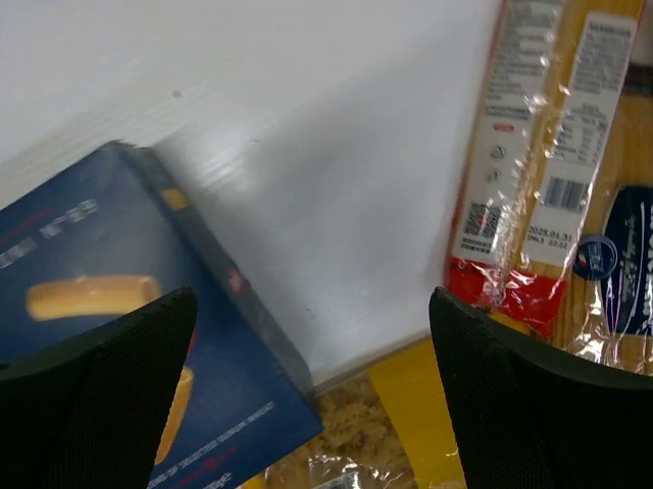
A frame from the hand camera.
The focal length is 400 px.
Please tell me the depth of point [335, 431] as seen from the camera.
27.8cm.
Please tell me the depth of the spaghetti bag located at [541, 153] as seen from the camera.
26.7cm.
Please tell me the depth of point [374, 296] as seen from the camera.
30.2cm.
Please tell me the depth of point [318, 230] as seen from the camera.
28.6cm.
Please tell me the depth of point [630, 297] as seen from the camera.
27.3cm.
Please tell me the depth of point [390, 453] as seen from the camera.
26.8cm.
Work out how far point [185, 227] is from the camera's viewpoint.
20.8cm.
